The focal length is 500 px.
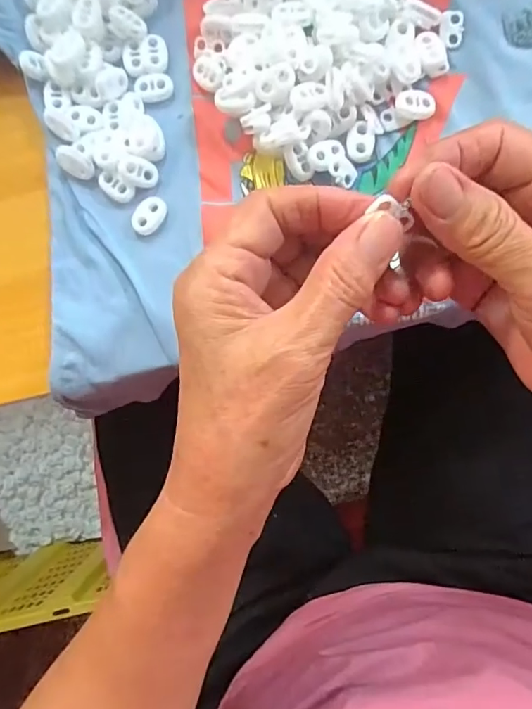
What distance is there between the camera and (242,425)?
0.174 m

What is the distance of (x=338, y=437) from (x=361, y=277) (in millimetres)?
650

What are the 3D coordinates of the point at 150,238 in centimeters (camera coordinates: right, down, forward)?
(-6.7, -6.8, 29.2)

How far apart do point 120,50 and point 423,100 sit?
176 mm

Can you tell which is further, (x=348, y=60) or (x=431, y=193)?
(x=348, y=60)

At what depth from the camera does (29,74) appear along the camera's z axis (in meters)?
0.286

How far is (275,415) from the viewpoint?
0.174m

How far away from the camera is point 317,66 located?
266 millimetres

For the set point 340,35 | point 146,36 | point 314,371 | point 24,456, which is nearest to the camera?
point 314,371

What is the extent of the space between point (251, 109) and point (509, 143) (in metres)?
0.144

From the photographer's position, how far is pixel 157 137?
0.938ft

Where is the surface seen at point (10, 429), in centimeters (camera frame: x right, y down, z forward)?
(-39.6, 11.6, 78.0)

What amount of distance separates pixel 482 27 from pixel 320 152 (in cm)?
11.6

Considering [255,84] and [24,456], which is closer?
[255,84]

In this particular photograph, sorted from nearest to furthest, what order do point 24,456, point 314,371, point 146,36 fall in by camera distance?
1. point 314,371
2. point 146,36
3. point 24,456

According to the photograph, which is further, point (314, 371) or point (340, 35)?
point (340, 35)

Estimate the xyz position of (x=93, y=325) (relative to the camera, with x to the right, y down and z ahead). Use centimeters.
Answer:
(-9.9, -1.7, 28.9)

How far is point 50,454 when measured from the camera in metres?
0.784

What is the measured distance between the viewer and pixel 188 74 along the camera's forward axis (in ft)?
0.961

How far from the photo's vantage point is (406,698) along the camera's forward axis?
0.267 metres

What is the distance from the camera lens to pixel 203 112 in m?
0.291

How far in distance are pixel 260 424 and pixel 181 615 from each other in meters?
0.097

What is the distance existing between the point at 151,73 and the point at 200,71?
2.9 centimetres
